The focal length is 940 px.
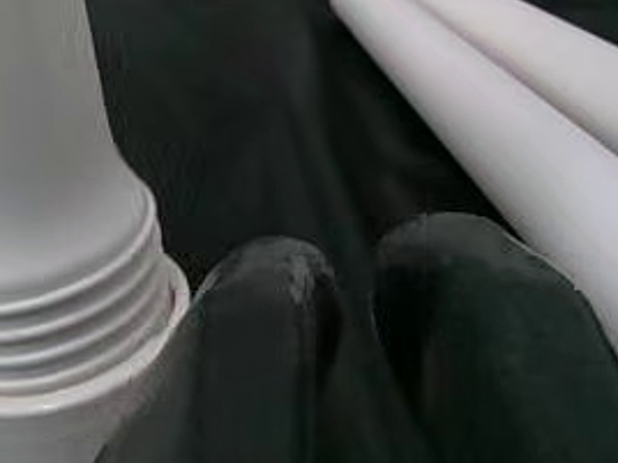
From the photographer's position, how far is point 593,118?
0.228 metres

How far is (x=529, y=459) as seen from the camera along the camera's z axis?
0.204 ft

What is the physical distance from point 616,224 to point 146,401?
136mm

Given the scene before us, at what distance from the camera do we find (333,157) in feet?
0.816

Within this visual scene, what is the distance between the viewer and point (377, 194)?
235 millimetres

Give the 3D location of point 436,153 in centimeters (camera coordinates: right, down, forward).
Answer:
(3.4, -2.1, 25.3)

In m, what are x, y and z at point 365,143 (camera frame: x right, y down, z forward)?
(0.015, -0.024, 0.256)

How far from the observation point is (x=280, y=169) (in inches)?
9.68

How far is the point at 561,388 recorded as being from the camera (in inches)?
2.58

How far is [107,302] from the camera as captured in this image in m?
0.145

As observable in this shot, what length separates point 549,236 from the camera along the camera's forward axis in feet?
0.657

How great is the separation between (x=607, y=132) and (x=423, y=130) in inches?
2.20

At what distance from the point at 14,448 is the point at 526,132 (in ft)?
0.439

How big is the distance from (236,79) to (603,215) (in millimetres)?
139

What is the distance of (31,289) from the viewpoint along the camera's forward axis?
0.140m

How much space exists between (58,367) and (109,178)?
0.100ft

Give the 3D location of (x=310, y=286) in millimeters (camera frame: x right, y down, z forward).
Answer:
(0, 5, 87)
